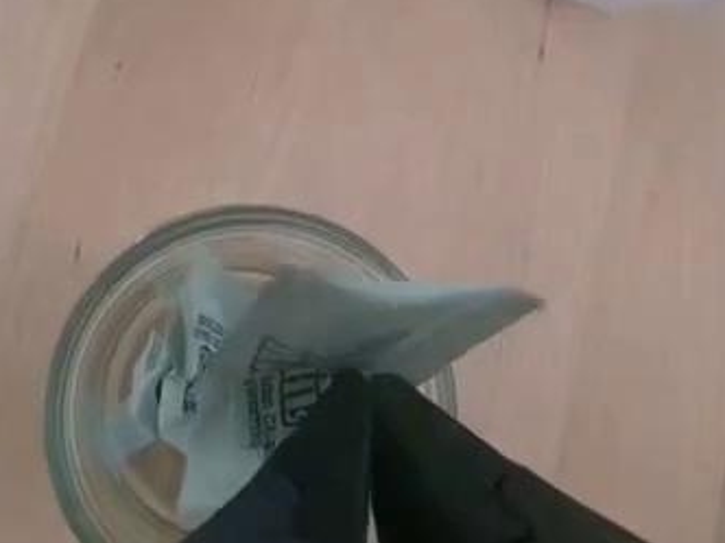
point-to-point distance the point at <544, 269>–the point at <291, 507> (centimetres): 14
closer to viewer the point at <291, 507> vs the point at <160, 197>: point at <291, 507>
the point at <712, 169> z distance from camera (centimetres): 20
